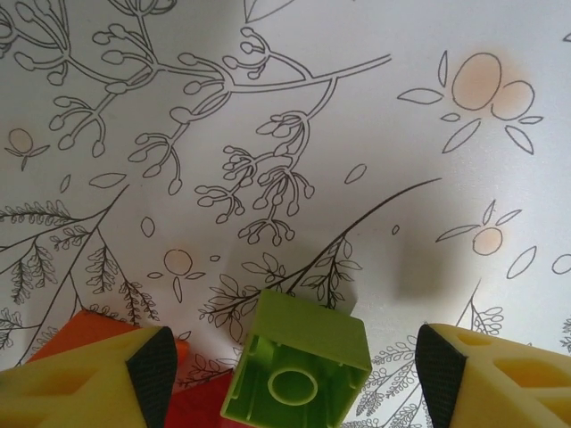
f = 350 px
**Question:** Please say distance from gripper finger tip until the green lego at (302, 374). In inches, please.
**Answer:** 0.4 inches away.

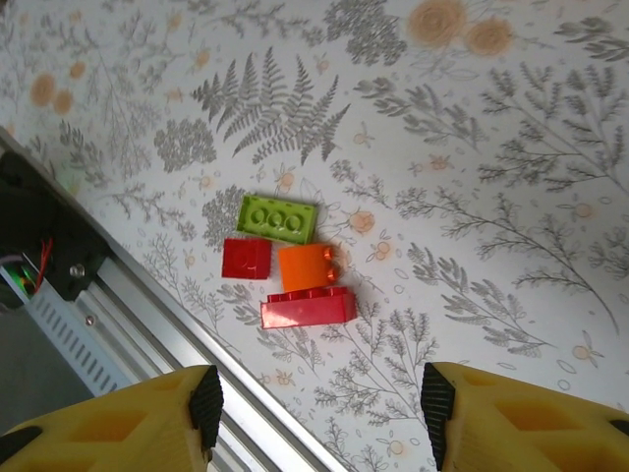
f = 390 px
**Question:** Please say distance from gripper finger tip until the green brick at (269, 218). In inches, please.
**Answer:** 8.8 inches away.

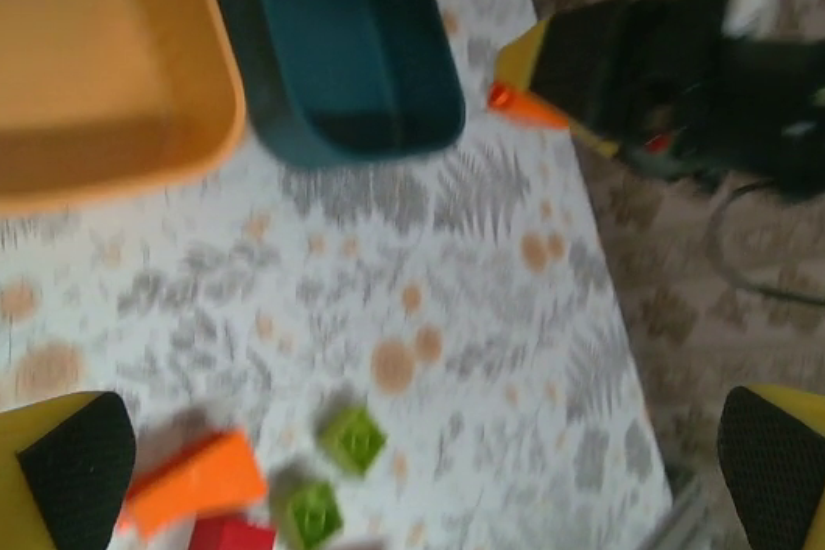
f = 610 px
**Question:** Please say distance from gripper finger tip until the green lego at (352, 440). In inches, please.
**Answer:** 12.0 inches away.

